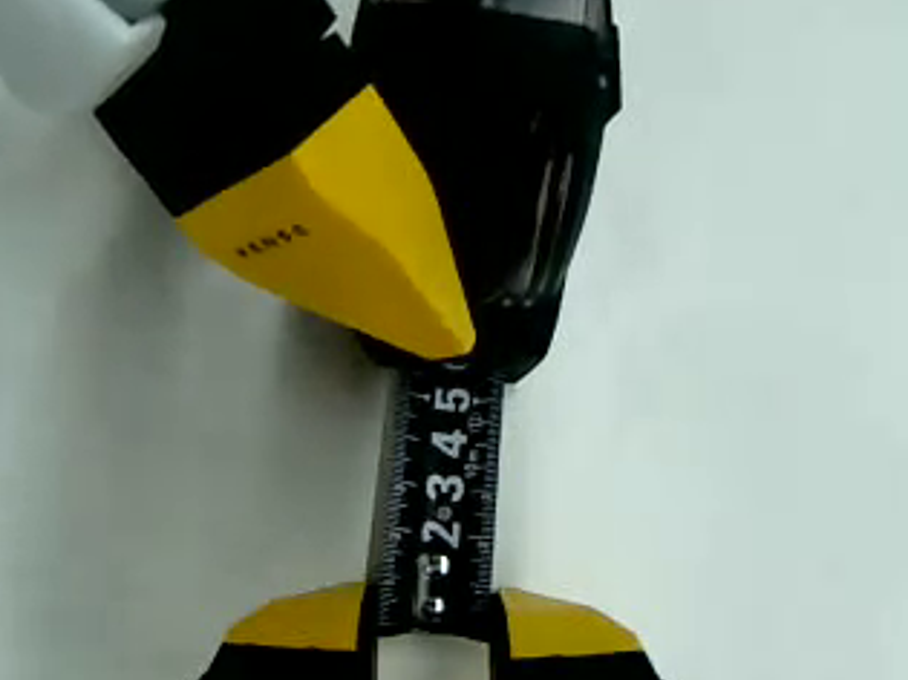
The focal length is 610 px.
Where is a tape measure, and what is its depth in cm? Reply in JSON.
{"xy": [439, 482], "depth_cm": 12.0}
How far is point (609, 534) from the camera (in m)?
0.132
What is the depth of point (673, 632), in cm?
12.2
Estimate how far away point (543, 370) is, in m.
0.148
